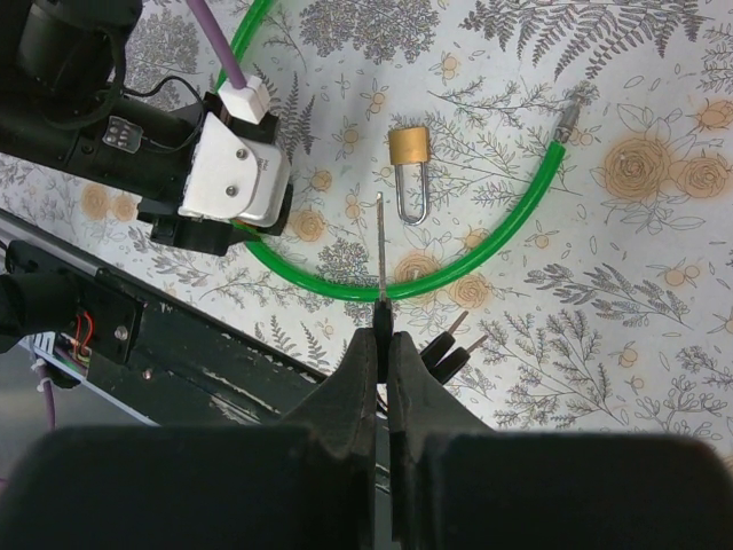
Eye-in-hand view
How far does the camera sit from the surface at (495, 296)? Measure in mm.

368 millimeters, roughly.

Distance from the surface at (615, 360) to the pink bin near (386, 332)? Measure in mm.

The camera can't see the pink bin from here.

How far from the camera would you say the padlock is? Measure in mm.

Around 374 millimeters.

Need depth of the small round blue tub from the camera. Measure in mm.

I can't spot any small round blue tub.

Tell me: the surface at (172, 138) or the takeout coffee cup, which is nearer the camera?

This photo doesn't show any takeout coffee cup.

